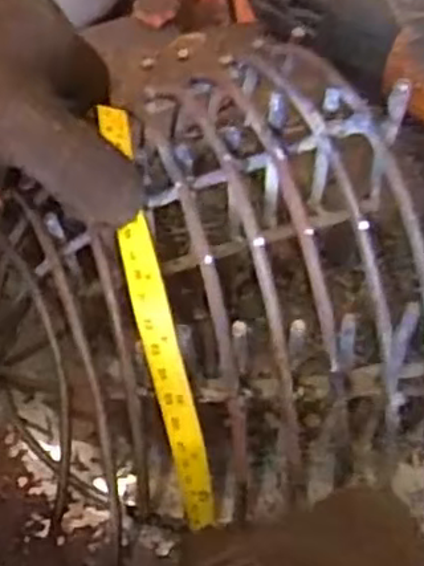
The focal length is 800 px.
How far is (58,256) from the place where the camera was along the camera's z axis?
1.104 feet

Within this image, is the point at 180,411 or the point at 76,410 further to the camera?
the point at 76,410

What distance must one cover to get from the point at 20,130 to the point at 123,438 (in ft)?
0.499

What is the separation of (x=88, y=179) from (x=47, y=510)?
155 mm

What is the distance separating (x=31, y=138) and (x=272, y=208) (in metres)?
0.116

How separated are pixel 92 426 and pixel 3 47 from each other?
17.6 cm

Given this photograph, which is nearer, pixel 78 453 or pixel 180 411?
pixel 180 411

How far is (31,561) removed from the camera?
1.130ft

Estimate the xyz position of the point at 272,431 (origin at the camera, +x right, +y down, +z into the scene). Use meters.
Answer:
(0.028, 0.071, 0.381)

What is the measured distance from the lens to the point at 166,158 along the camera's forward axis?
0.331m

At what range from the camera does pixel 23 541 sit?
0.349 metres

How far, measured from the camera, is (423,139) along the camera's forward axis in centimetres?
47.0

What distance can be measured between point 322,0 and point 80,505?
303 millimetres

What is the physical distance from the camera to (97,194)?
1.024 ft

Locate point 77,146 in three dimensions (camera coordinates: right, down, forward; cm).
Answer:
(-5.2, -5.2, 30.8)

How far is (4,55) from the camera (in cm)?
31.8

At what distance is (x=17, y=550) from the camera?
0.347 meters

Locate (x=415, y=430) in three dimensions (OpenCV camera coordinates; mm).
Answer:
(93, 68, 374)

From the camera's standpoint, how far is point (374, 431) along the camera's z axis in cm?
36.9

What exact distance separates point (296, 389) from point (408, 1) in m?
0.194
